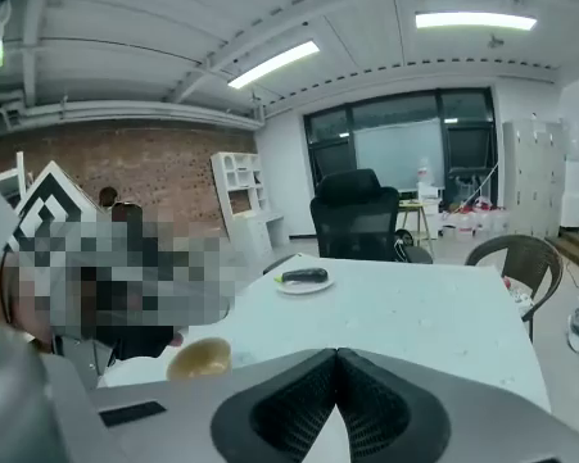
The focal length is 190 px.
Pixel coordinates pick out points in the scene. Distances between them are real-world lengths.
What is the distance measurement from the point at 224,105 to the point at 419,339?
430.8 centimetres

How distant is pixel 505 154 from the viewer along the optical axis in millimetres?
1701

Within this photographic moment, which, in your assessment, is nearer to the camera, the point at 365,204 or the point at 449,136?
the point at 365,204

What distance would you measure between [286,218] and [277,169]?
1.04m

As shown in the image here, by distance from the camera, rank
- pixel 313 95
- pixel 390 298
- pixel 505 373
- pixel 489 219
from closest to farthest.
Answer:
pixel 505 373 → pixel 390 298 → pixel 489 219 → pixel 313 95

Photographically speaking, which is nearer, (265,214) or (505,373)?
(505,373)

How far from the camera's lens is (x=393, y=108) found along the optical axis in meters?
2.88

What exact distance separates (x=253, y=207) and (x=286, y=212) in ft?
2.28

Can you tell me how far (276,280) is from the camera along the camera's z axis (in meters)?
0.57

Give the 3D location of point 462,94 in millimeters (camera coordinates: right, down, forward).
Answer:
(2672, -2453, 2104)

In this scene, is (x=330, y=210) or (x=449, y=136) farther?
(x=449, y=136)

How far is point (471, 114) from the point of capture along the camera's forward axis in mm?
2106

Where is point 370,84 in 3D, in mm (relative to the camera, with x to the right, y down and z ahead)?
(1179, -2485, 2661)

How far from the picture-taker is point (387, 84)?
8.399 ft

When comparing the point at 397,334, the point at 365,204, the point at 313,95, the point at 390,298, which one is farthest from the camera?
the point at 313,95

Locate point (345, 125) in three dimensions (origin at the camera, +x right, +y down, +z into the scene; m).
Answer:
(0.998, -2.085, 3.460)

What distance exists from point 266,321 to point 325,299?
151 mm

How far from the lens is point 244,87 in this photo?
2.95 m

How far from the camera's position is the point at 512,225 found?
165.0 centimetres

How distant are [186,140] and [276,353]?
11.953 ft

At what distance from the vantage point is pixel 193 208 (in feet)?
10.40

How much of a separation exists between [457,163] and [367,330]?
3.62 metres

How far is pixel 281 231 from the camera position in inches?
162.74
